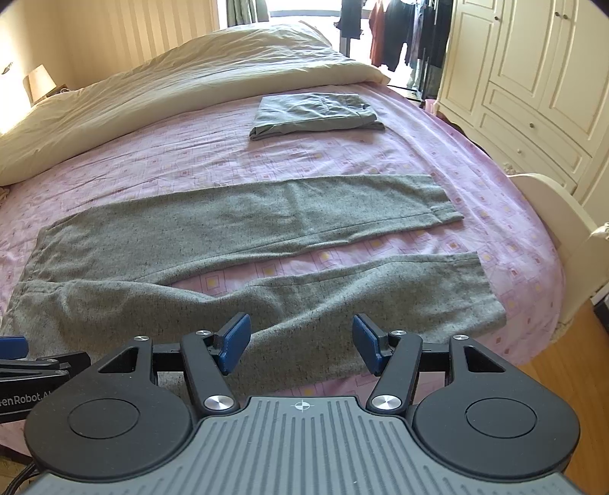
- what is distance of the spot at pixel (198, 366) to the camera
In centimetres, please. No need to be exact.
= 7
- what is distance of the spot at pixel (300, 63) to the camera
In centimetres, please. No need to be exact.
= 90
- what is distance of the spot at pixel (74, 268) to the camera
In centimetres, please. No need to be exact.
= 39
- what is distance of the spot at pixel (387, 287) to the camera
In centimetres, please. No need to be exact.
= 34
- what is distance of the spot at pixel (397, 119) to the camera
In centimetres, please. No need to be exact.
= 71
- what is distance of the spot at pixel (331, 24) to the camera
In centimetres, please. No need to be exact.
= 212
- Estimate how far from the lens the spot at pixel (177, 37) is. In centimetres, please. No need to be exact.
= 161
